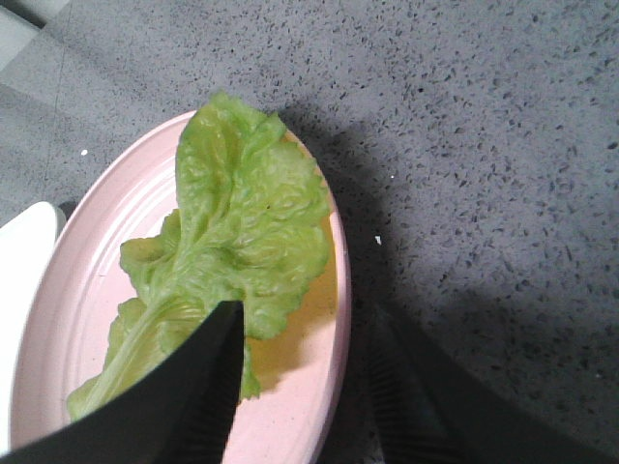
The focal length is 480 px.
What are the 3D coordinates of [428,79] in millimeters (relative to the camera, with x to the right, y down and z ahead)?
(49, -56, 194)

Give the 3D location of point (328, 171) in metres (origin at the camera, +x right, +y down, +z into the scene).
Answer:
(0.009, -0.020, 0.206)

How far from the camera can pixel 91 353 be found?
0.812ft

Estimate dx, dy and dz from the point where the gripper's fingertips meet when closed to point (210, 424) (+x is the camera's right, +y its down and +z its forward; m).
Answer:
(-0.017, 0.007, -0.035)

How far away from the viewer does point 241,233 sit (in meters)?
0.190

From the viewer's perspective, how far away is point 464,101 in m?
0.181

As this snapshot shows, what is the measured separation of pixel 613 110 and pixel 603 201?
0.100ft

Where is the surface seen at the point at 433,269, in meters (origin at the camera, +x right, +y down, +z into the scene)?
(0.043, 0.018, 0.163)

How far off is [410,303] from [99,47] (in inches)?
15.26

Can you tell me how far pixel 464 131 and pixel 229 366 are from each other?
0.123 m

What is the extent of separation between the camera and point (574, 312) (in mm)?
134

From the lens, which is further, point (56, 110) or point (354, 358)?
point (56, 110)

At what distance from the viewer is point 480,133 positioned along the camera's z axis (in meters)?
0.172

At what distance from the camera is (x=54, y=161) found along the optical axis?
15.29 inches

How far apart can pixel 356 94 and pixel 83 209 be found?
6.35 inches

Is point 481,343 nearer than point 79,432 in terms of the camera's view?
No

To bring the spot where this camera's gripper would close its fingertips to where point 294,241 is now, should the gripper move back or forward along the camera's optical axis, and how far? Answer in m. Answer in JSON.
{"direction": "forward", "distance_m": 0.046}

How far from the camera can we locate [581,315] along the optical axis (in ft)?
0.436

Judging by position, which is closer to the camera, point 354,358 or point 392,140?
point 354,358

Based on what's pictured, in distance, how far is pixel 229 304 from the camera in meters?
0.113

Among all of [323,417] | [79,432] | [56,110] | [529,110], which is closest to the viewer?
[79,432]

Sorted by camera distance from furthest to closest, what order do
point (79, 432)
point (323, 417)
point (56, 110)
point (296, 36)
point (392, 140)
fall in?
point (56, 110)
point (296, 36)
point (392, 140)
point (323, 417)
point (79, 432)

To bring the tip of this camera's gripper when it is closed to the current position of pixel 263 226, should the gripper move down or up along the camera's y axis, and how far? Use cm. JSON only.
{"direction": "up", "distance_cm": 2.7}

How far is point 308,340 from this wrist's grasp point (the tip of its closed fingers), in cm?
5.5

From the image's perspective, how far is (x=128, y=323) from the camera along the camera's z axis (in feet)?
0.711
